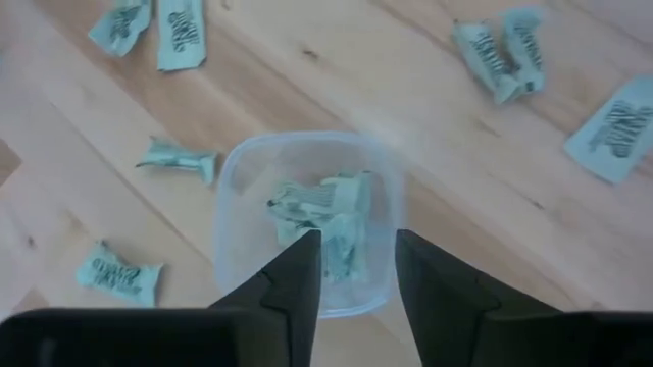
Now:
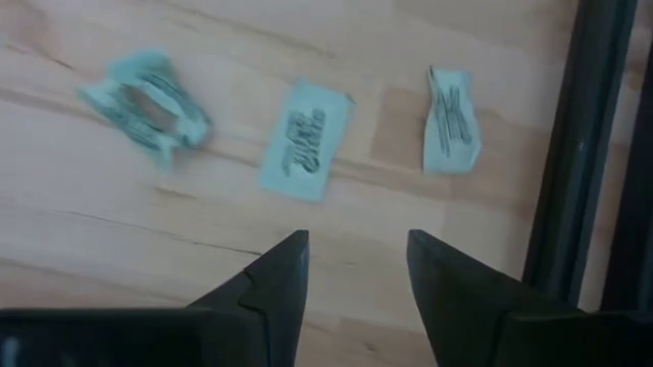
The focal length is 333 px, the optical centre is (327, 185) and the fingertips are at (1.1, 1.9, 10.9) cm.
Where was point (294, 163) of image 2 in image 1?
[603, 144]
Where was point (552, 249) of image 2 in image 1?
out of view
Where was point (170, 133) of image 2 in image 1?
[515, 76]
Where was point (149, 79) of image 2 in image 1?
[519, 30]
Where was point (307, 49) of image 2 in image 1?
out of view
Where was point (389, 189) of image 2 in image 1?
out of view
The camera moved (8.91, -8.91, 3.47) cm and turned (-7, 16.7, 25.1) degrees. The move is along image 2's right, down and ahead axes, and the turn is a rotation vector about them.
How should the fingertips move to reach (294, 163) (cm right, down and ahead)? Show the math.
Same point in image 1: (603, 144)
Lens distortion: small
Without the rotation = (603, 144) rotated by (7, -16.7, -25.1) degrees = (434, 31)
Disparity in x = 434 - 294 = 140 px
Pixels from centre = 434 - 327 = 107 px
Depth = (focal length · move right - pixels from centre · move ahead) / disparity = (333 · 8.91 - 107 · 3.47) / 140 = (2967.03 - 371.29) / 140 = 2595.74 / 140 = 18.5 cm
Right of the camera = (x - centre x) · depth / focal length = (294 - 327) · 18.5 / 333 = -1.8 cm
Down from the camera = (y - centre y) · depth / focal length = (163 - 185) · 18.5 / 333 = -1.2 cm
Offset = (right, down, depth) - fingertips = (-1.8, -1.2, 18.5) - (1.1, 1.9, 10.9) = (-2.9, -3.1, 7.6) cm
Would the fingertips close on that exact spot? no
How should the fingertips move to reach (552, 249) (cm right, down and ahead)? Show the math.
Same point in image 1: out of view, so can't triangulate
Estimated depth ≈ 18.6 cm
Right of the camera = (x - centre x) · depth / focal length = (552 - 327) · 18.6 / 333 = 12.6 cm
Down from the camera = (y - centre y) · depth / focal length = (249 - 185) · 18.6 / 333 = 3.6 cm
Offset = (right, down, depth) - fingertips = (12.6, 3.6, 18.6) - (1.1, 1.9, 10.9) = (11.5, 1.7, 7.7) cm
Would the fingertips close on that exact spot? no
